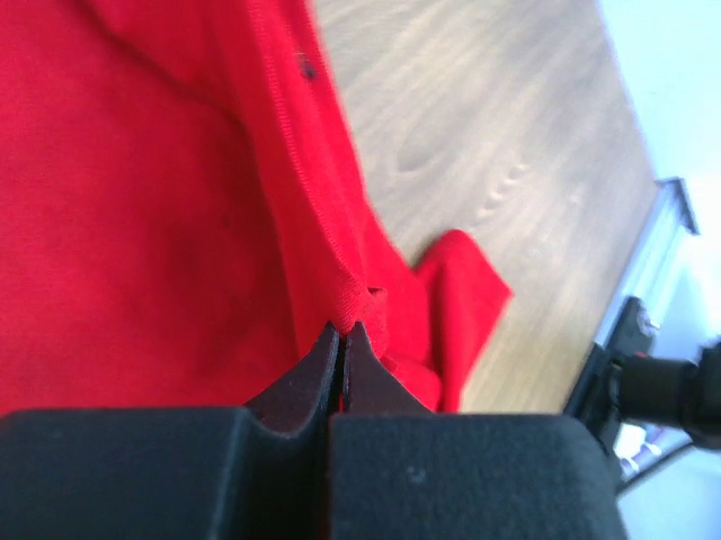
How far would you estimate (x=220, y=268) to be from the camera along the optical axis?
0.20 metres

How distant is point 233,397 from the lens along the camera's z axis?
0.645 feet

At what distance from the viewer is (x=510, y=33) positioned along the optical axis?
0.35 metres

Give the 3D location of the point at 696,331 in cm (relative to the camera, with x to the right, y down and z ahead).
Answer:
(46.4, 7.8, 60.7)

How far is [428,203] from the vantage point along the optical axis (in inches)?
11.16

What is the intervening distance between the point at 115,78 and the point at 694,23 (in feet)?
1.80

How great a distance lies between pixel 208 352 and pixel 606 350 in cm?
38.2

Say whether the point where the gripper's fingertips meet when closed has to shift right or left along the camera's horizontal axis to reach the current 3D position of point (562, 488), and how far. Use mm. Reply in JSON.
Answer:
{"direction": "right", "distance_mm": 20}

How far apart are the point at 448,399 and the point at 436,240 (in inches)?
3.94

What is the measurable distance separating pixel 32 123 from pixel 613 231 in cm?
48.3

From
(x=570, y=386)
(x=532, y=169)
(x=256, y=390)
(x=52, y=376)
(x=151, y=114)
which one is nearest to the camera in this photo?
(x=52, y=376)

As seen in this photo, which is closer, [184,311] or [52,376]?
[52,376]

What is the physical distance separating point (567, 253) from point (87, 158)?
1.205 ft

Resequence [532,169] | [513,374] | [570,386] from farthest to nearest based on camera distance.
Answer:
[570,386], [532,169], [513,374]

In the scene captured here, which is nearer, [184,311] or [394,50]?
[184,311]

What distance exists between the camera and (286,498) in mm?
56

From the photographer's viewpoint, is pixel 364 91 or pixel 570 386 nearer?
pixel 364 91

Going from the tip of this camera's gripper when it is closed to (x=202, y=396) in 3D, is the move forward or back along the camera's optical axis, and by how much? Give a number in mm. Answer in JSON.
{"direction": "forward", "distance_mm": 39}

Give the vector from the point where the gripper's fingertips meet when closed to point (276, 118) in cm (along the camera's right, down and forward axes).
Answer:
(-2.5, -7.6, 1.1)

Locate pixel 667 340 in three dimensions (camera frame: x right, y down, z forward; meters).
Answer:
(0.373, 0.080, 0.535)

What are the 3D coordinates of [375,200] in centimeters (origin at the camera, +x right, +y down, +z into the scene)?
(0.7, -4.3, 25.6)

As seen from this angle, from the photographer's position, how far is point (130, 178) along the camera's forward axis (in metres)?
0.17

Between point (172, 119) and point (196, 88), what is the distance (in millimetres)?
18

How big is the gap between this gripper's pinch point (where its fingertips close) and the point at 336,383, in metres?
0.06

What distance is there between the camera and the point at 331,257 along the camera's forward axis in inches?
5.75

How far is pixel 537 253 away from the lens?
0.36 m

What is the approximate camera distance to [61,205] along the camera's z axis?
16.0 centimetres
